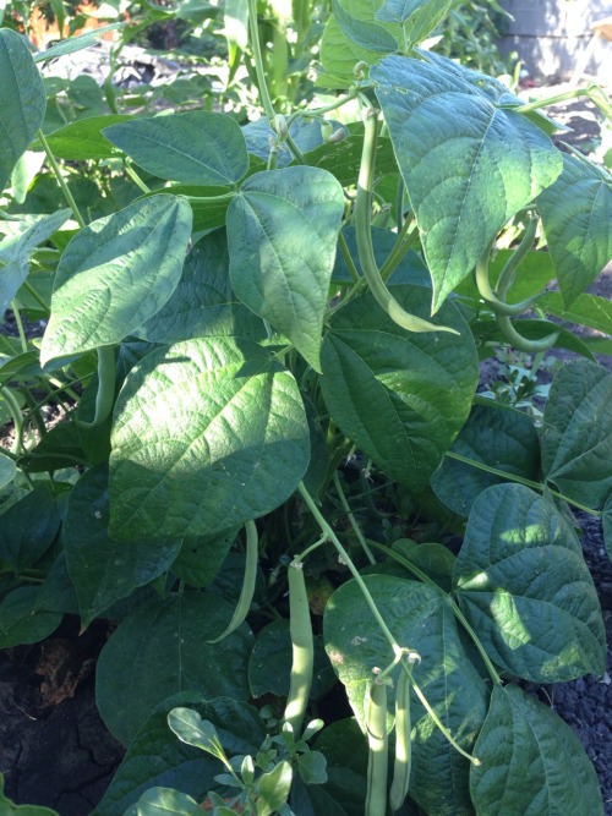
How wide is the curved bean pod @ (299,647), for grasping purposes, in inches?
Best guess: 0.4 in.
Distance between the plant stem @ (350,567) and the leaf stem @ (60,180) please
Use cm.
I get 27.8 cm.
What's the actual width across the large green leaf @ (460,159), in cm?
Approximately 9.3 cm.
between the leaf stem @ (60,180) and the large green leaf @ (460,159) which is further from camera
It would be the leaf stem.
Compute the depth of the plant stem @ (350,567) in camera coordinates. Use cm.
About 67.9 cm.
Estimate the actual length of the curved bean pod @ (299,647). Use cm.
It's 9.5 cm long.
